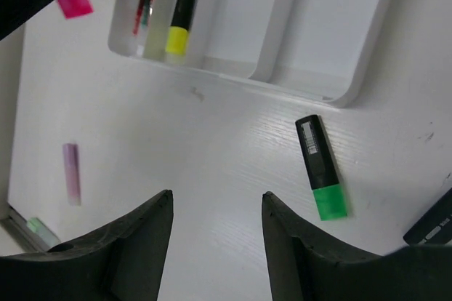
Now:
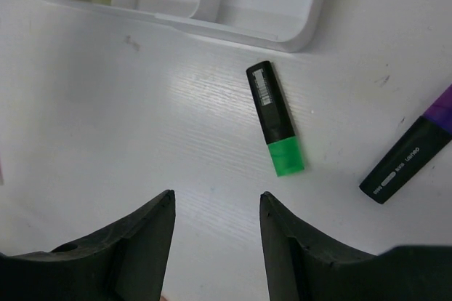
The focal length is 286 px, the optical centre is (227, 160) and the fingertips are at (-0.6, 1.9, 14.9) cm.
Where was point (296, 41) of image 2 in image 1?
[342, 100]
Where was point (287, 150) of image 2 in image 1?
[331, 196]
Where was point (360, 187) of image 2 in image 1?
[404, 239]
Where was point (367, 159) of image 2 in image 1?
[411, 211]
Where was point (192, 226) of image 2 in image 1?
[238, 259]
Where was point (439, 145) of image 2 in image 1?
out of view
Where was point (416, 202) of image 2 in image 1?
out of view
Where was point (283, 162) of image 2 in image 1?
[327, 207]
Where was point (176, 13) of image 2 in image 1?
[236, 74]
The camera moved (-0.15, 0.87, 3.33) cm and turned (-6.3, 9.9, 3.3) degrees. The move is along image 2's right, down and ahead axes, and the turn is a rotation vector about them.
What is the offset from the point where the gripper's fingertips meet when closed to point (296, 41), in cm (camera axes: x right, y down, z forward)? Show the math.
In image 1: (342, 100)
Lens distortion: small
Without the rotation = (342, 100) rotated by (6.3, -9.9, -3.3) degrees = (286, 65)
Shift in y = 65 − 41 = 24 px
Pixels from centre = 65 − 160 = -95 px
Depth = (focal length × move down − pixels from centre × move ahead) / shift = (286 × 0.87 − (-95) × 3.33) / 24 = (248.82 − (-316.35)) / 24 = 565.17 / 24 = 23.5 cm
Right of the camera = (x − centre x) × depth / focal length = (296 − 227) × 23.5 / 286 = 5.7 cm
Down from the camera = (y − centre y) × depth / focal length = (41 − 160) × 23.5 / 286 = -9.8 cm
Offset = (right, down, depth) − fingertips = (5.7, -9.8, 23.5) − (-0.6, 1.9, 14.9) = (6.3, -11.7, 8.6) cm
Between the fingers? no
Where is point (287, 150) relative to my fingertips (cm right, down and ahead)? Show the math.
In image 1: (331, 196)
Lens distortion: small
Without the rotation = (331, 196) rotated by (6.3, -9.9, -3.3) degrees = (278, 159)
Shift in x = 278 − 287 = -9 px, too small to triangulate
Depth by eye ≈ 25.5 cm
Right of the camera = (x − centre x) × depth / focal length = (287 − 227) × 25.5 / 286 = 5.3 cm
Down from the camera = (y − centre y) × depth / focal length = (150 − 160) × 25.5 / 286 = -0.9 cm
Offset = (right, down, depth) − fingertips = (5.3, -0.9, 25.5) − (-0.6, 1.9, 14.9) = (5.9, -2.8, 10.6) cm
Between the fingers? no
